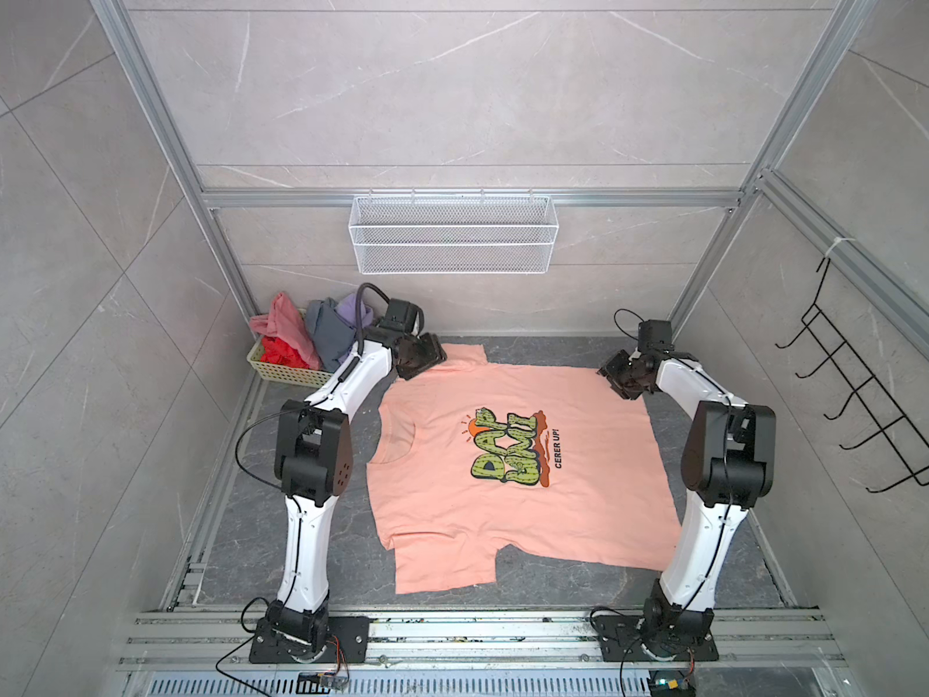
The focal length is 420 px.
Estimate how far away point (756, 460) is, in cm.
55.9
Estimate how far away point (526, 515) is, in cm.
90.7
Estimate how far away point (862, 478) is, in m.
0.71
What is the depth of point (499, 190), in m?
0.93
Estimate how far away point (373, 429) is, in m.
1.03
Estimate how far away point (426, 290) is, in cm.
114.4
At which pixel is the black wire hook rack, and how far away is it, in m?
(817, 331), 0.783 m
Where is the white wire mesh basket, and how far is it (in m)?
(390, 240), 0.897 m
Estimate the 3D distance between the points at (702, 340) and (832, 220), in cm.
43.0
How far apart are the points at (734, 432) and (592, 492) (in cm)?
38.2
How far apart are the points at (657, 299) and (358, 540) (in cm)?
98.9
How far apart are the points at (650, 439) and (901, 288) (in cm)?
50.9
